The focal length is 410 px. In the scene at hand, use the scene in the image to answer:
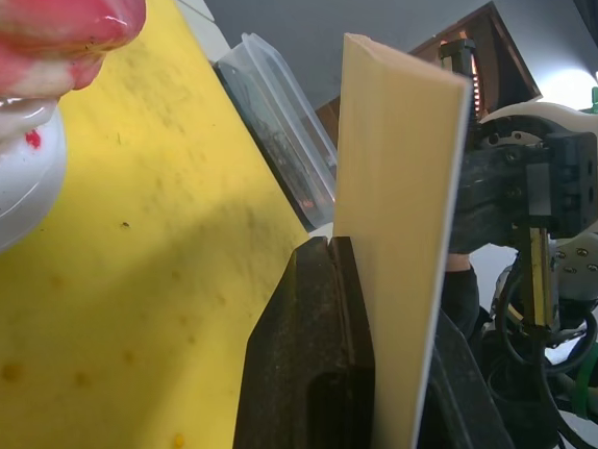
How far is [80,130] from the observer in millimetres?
155

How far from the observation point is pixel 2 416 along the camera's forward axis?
0.091 m

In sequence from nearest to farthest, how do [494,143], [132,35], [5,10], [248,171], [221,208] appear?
[5,10] → [132,35] → [494,143] → [221,208] → [248,171]

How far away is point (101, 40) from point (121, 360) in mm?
86

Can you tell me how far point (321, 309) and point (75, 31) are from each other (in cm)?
7.0

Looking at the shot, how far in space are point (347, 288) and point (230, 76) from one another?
36.1 centimetres

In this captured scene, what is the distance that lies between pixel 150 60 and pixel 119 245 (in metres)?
0.148

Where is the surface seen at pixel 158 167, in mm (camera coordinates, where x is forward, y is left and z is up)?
(192, 66, 27)

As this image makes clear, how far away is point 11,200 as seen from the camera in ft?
0.335

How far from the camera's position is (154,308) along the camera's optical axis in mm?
142

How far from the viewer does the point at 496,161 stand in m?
0.154

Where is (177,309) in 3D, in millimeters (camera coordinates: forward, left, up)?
(153, 45, -32)

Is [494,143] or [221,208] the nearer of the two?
[494,143]

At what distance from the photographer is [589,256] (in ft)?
0.805

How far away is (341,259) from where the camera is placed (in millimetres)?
74

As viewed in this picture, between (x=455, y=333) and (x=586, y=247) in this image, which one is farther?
(x=586, y=247)

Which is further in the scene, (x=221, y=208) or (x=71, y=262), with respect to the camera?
(x=221, y=208)

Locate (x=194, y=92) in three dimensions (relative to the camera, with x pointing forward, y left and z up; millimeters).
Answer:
(284, 73, 92)

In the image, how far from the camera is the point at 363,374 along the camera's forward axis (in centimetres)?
5.8

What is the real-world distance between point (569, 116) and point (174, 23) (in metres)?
0.291

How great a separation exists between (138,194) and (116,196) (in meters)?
0.013

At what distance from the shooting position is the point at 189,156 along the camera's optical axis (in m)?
0.226

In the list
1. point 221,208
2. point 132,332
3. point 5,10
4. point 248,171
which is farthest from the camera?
point 248,171
